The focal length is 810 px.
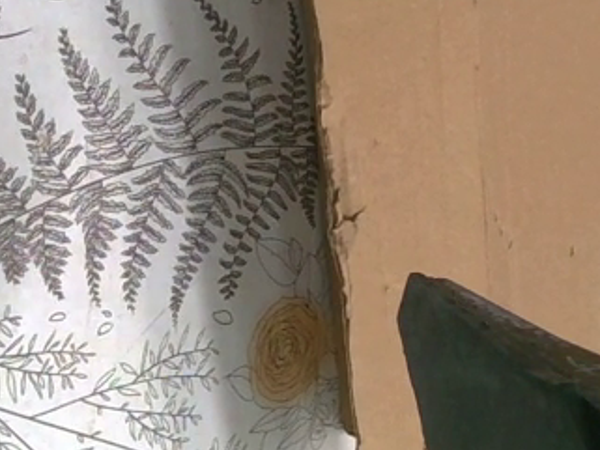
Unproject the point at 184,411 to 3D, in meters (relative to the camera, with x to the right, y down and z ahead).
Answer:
(-0.038, 0.060, 0.256)

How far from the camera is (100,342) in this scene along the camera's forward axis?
0.749 feet

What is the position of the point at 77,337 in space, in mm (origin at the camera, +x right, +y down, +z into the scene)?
(-63, 32, 222)

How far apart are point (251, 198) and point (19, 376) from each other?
0.312 ft

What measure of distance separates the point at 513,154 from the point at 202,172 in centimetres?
10.0

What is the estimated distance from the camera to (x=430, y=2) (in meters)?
0.228

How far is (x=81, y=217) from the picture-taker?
0.218m

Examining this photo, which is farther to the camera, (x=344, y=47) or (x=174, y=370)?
(x=174, y=370)

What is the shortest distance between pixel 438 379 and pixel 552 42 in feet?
0.579

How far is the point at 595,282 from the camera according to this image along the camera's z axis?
0.323m

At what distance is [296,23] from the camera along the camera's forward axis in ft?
0.886

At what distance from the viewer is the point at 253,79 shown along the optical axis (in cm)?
25.9

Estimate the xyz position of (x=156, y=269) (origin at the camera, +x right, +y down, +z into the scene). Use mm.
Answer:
(-44, 13, 240)

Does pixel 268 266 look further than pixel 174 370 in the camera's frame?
Yes

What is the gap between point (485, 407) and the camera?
0.377ft

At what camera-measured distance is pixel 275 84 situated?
10.51 inches

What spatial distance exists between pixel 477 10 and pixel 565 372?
0.165 metres

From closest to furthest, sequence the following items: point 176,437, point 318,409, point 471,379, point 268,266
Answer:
point 471,379, point 176,437, point 268,266, point 318,409

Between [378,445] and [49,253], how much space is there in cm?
10.9

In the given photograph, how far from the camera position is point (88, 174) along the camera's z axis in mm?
218

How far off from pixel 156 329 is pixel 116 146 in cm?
5.8

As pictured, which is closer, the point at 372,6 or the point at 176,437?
the point at 372,6

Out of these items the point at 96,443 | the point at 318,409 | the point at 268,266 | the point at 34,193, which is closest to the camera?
the point at 34,193
